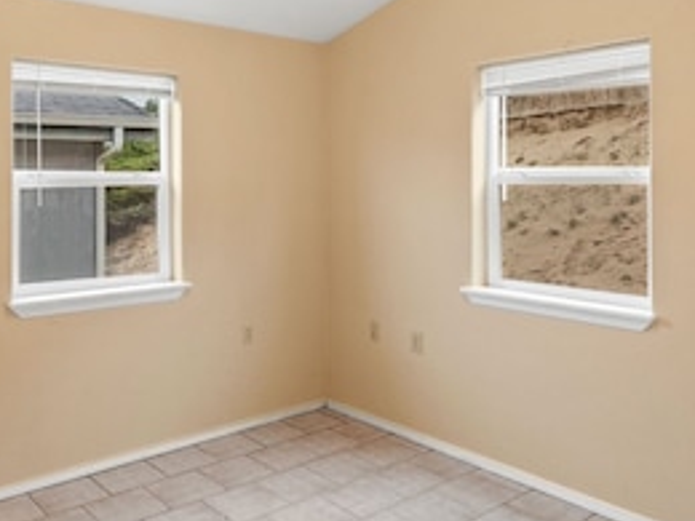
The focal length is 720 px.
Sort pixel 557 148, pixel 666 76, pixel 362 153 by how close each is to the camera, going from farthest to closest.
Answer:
pixel 362 153 → pixel 557 148 → pixel 666 76

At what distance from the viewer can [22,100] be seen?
290 cm

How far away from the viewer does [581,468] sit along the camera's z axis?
122 inches

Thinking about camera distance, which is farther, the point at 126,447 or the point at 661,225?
the point at 126,447

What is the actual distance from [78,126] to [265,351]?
1.53m

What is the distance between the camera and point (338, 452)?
3.56m

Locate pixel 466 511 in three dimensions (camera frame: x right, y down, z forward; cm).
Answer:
(45, 96, 301)

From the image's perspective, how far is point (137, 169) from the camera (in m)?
3.38

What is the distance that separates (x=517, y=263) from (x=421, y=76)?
1.01 metres

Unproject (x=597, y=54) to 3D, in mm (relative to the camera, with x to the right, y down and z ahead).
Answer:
(995, -842, 2904)

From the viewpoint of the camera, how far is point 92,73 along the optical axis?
3.12m

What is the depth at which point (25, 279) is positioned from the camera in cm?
305

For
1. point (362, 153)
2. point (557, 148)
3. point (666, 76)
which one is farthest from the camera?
point (362, 153)

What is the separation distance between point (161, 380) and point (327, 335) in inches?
41.9

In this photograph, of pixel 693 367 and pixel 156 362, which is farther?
pixel 156 362

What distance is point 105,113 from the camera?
326 centimetres

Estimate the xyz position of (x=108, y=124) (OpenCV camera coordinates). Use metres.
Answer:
(-1.14, -0.65, 3.27)

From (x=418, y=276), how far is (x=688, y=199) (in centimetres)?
134

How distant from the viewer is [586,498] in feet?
10.1

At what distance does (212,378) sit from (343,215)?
44.2 inches

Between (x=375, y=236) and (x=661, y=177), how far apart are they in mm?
1515

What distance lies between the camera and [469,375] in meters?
3.46

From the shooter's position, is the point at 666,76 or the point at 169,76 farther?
the point at 169,76
